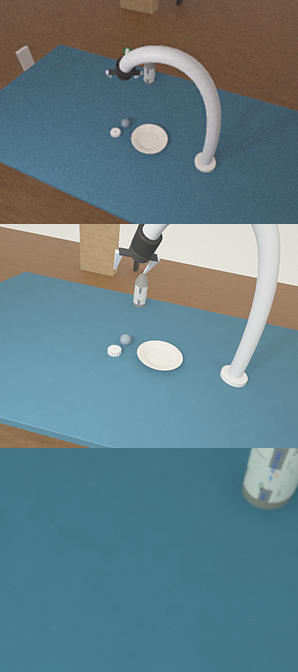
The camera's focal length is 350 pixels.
Prompt: Estimate the distance that separates the surface at x=75, y=605 and the surface at x=210, y=643. Tell me briefly.
Response: That's roughly 0.16 meters.

Prompt: Let me check the distance from the surface at x=261, y=669 to the surface at x=120, y=640. Tell me briefly.
Response: 0.16 meters or so.

Prompt: Say which is more distant from the camera: the surface at x=120, y=640 or the surface at x=176, y=516. Tell me briefly.
Response: The surface at x=176, y=516, I'd say.

Prompt: Depth to the surface at x=10, y=475, please. Tell me briefly.
Response: It's about 0.52 meters away.

Prompt: camera to the surface at x=210, y=643 distance pls
Tell me briefly.
Response: Roughly 0.39 meters from the viewpoint.

Prompt: From the viewpoint of this shot, is the surface at x=75, y=605 under 0.82 meters away? Reply YES or NO.
Response: YES

Prompt: Tell me if the surface at x=261, y=669 is beyond 0.3 meters from the camera. Reply YES or NO.
Response: YES

Prompt: Distance of the surface at x=136, y=522 from the lens? Tell me briefly.
Response: Estimated at 0.47 meters.

